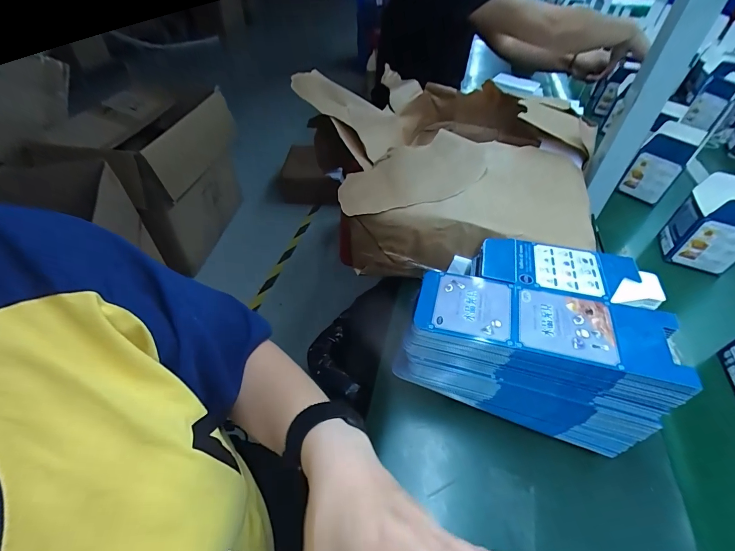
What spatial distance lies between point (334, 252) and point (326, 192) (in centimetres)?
40.3

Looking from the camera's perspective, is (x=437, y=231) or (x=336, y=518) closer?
(x=336, y=518)

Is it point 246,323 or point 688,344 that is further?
point 688,344

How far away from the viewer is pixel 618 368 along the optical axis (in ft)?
0.983

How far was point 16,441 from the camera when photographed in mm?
152

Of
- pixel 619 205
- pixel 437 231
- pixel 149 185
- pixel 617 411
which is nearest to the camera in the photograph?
pixel 617 411

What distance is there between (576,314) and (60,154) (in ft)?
4.605

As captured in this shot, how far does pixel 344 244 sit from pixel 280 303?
399mm

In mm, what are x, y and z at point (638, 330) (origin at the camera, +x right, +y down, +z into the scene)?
(250, 51, 322)

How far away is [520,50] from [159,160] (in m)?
1.222

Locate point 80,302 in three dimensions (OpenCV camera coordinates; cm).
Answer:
(-14.8, 1.4, 18.1)

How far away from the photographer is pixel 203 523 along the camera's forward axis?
0.675ft

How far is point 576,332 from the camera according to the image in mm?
325

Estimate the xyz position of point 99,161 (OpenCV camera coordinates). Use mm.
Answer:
(-816, -346, 1065)

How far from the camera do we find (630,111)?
1.642ft

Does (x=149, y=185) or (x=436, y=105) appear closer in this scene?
(x=436, y=105)

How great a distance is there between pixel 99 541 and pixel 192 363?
0.112 meters

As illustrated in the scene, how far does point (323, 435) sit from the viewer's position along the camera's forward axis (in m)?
0.236

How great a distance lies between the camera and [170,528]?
19.2 centimetres

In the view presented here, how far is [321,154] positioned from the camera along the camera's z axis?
0.849 metres

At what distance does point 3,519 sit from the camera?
0.472 ft

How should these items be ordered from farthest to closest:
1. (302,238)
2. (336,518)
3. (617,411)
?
(302,238)
(617,411)
(336,518)

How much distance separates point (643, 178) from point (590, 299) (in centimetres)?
47.0
